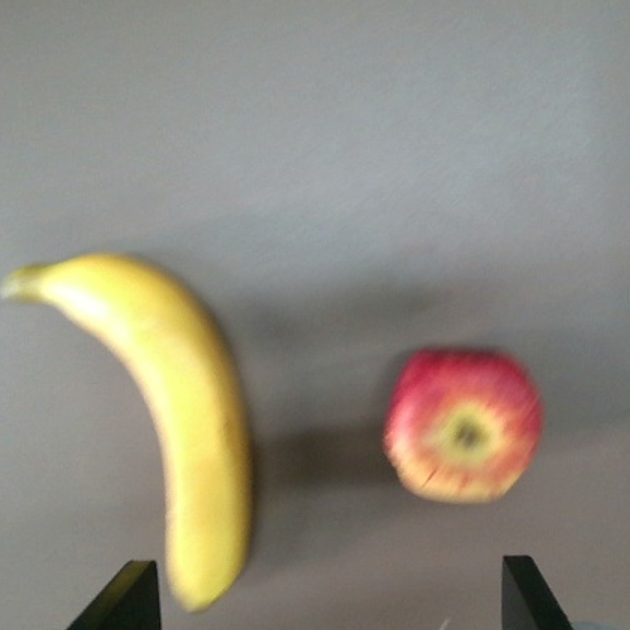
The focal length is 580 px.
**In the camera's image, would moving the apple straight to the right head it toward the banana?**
No.

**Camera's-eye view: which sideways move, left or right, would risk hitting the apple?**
Right.

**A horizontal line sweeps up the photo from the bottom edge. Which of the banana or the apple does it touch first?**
The apple.

